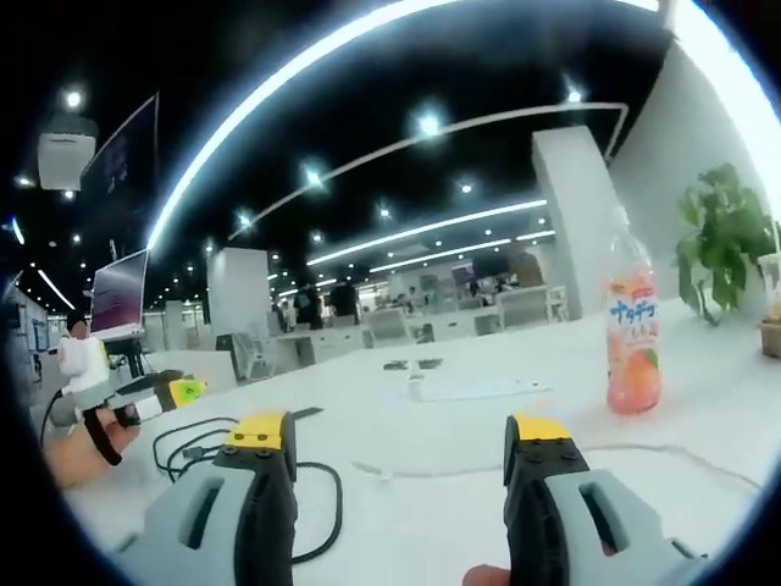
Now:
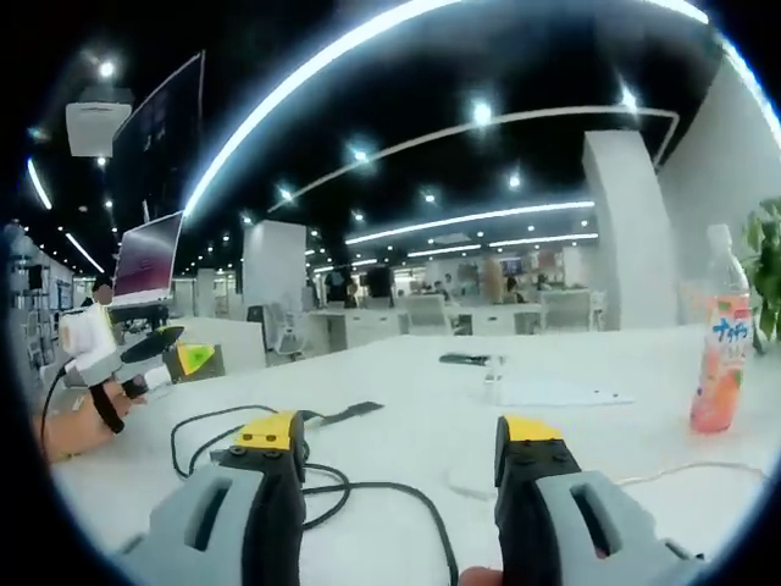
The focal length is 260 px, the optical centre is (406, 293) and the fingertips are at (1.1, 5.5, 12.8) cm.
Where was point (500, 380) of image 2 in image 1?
[422, 379]
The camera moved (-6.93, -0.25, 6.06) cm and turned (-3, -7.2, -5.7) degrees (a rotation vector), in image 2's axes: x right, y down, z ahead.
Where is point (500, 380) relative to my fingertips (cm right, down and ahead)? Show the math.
In image 1: (422, 379)
Lens distortion: too large to triangulate
Depth ~ 32.8 cm
Right of the camera ~ 13.1 cm
Down from the camera ~ 12.0 cm
Offset = (right, down, depth) - fingertips = (13.1, 12.0, 32.8) - (1.1, 5.5, 12.8) = (12.0, 6.5, 20.0) cm
Would the fingertips close on that exact spot? no
